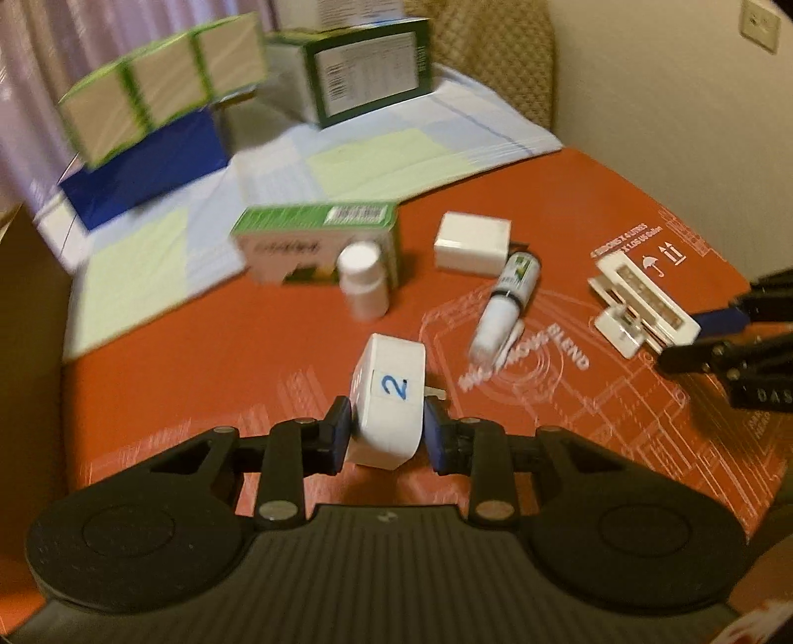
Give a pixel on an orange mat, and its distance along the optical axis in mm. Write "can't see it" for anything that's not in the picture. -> 198,356, 242 millimeters
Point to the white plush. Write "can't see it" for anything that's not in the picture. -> can't see it
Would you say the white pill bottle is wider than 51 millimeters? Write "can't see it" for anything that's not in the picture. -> No.
